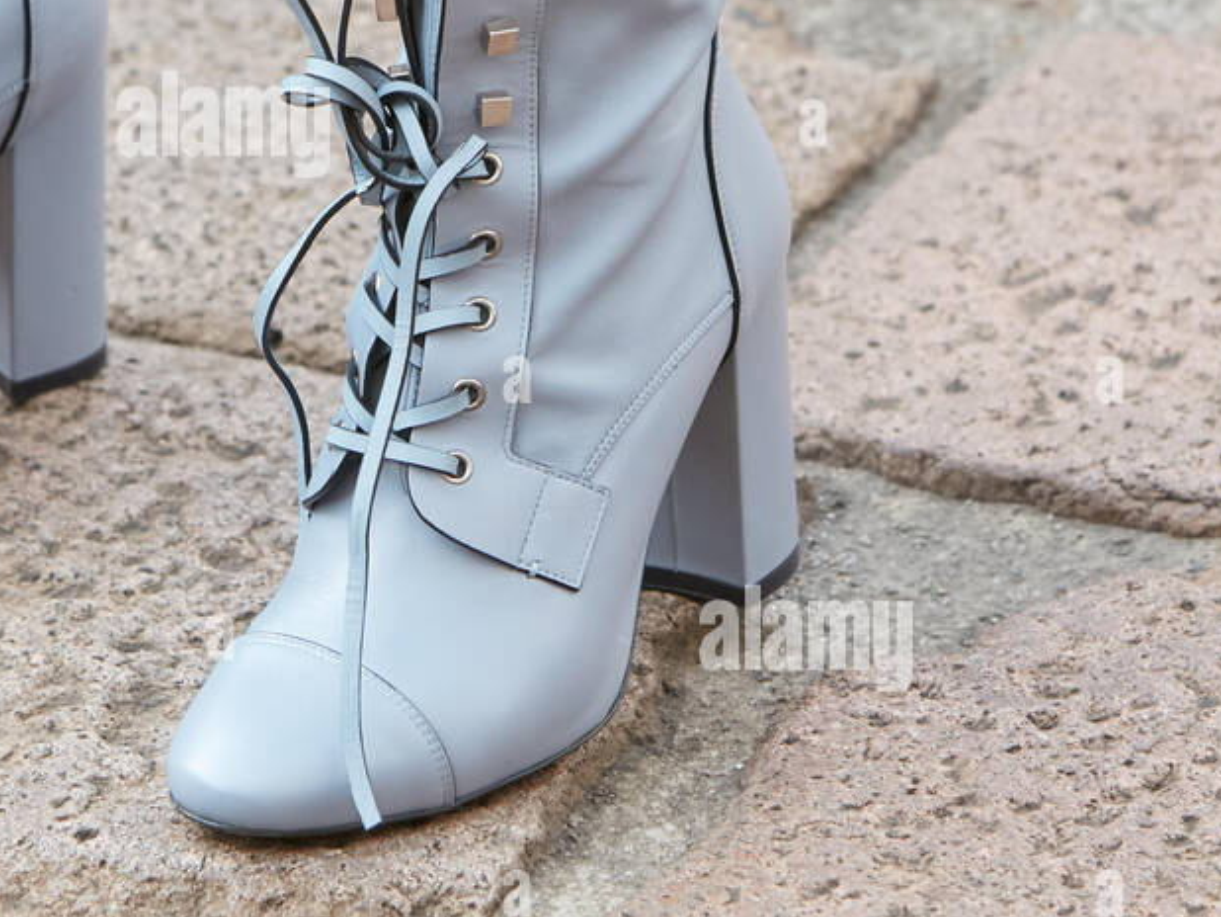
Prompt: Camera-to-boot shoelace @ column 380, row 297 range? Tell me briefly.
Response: The depth is 120.9 cm.

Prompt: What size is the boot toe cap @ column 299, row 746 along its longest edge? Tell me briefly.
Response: Somewhere around 7.0 cm.

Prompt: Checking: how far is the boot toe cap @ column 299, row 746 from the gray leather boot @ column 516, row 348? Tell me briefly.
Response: It comes to 11.8 cm.

